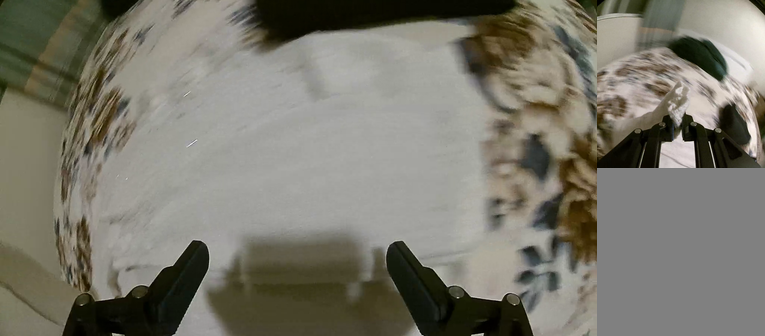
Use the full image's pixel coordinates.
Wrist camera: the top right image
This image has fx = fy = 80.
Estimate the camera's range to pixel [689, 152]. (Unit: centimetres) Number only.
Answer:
24
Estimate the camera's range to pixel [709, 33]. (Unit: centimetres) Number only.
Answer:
125
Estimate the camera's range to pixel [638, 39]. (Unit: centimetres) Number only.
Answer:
90
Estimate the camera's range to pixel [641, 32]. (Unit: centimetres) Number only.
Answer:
83
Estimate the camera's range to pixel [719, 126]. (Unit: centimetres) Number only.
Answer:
39
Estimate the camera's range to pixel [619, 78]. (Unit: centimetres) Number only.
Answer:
41
